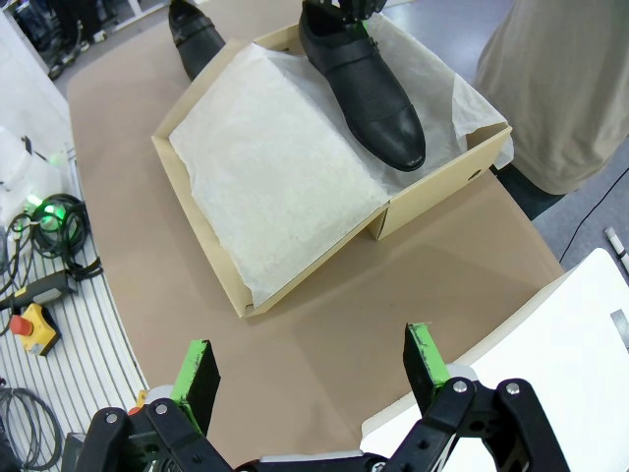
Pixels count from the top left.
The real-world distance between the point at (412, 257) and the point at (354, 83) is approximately 23.8 cm.
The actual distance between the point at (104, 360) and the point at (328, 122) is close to 56.9 cm.
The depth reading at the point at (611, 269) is 30.5 cm.
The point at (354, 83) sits 39.0 cm from the camera.
